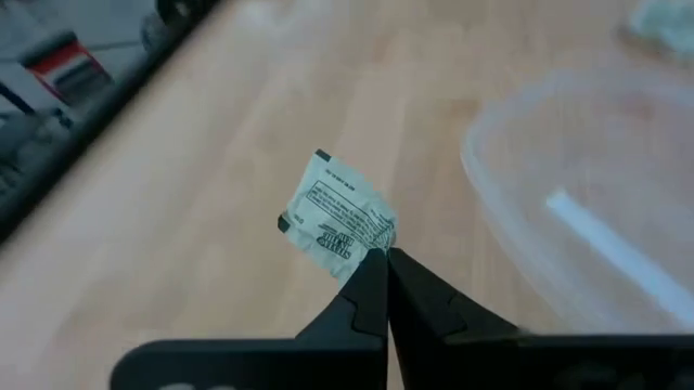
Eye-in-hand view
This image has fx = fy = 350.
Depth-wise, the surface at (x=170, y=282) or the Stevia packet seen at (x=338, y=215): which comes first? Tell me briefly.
The Stevia packet seen at (x=338, y=215), I think.

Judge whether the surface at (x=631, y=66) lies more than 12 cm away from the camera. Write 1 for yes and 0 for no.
1

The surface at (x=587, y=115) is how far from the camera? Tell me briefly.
21.1 cm or so.

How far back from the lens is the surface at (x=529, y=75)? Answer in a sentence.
That's 24.7 cm.

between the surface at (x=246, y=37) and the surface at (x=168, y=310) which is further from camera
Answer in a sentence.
The surface at (x=246, y=37) is the more distant one.

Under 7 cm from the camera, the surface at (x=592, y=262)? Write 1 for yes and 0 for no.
0

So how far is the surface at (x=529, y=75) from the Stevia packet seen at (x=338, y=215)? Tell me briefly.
About 20.3 cm apart.

